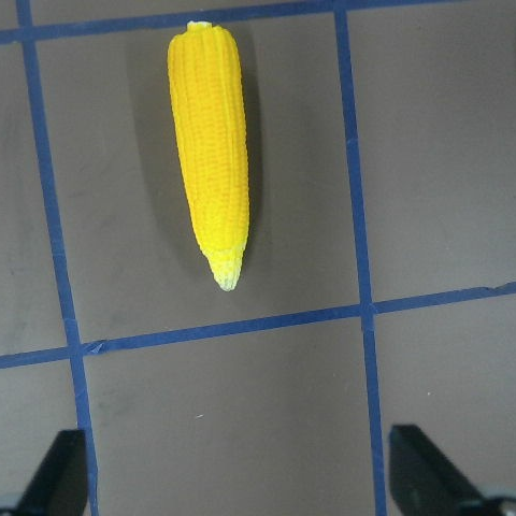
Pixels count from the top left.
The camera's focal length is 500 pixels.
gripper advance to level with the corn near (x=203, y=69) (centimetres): 19.1
